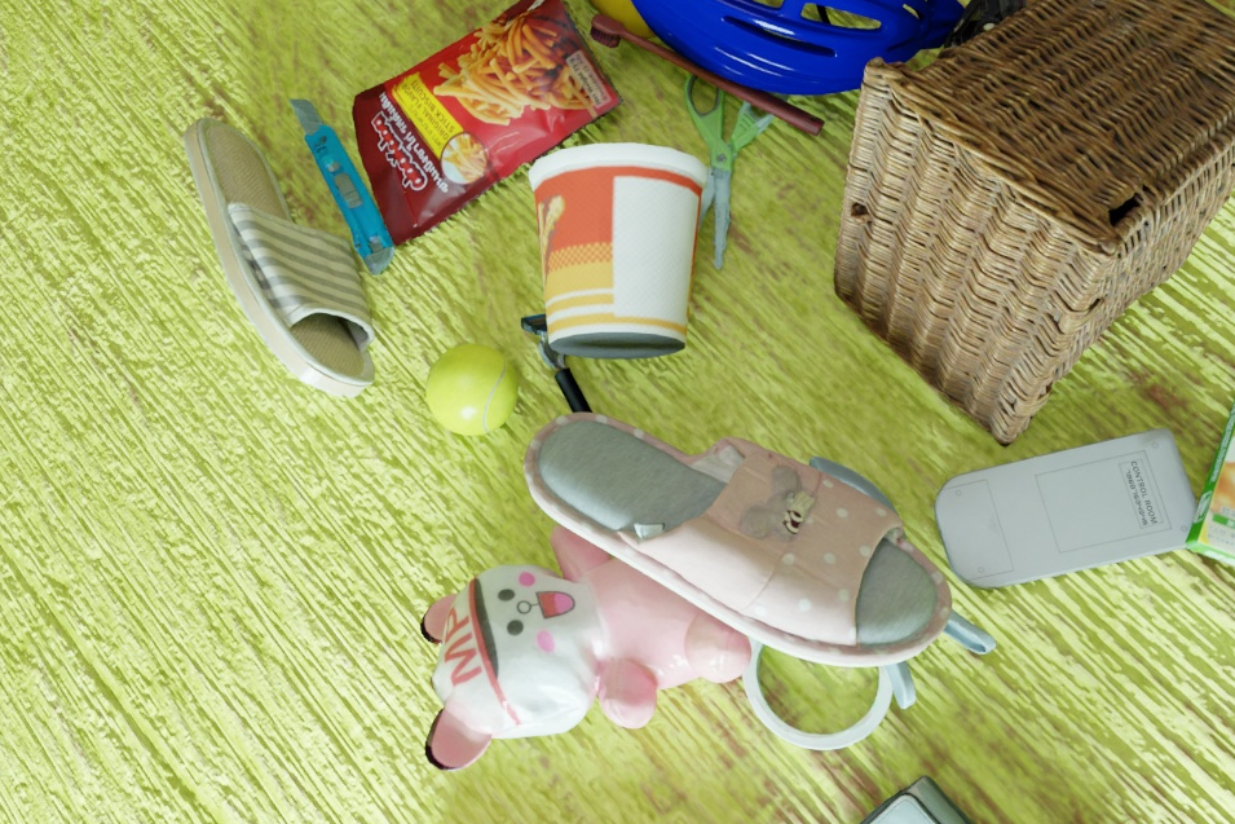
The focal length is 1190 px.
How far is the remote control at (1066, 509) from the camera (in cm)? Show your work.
Edges: (943, 541), (1190, 483)
True span across the view ≈ 15.9 cm
Span in the image = √((1190 − 943)² + (541 − 483)²) = 254 px
Distance from the camera = focal length × true span / span in the image = 1190 × 15.9 / 254 = 74.5 cm
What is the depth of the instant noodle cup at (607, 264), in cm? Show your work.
Edges: (618, 143), (618, 358)
True span across the view ≈ 14.8 cm
Span in the image = 358 − 143 = 215 px
Distance from the camera = focal length × true span / span in the image = 1190 × 14.8 / 215 = 81.9 cm
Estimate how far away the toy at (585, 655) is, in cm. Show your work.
Edges: (431, 728), (750, 655)
True span across the view ≈ 21.0 cm
Span in the image = √((750 − 431)² + (728 − 655)²) = 327 px
Distance from the camera = focal length × true span / span in the image = 1190 × 21.0 / 327 = 76.4 cm
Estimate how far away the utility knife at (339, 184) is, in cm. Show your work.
Edges: (304, 99), (383, 270)
True span across the view ≈ 15.1 cm
Span in the image = √((383 − 304)² + (270 − 99)²) = 188 px
Distance from the camera = focal length × true span / span in the image = 1190 × 15.1 / 188 = 95.6 cm
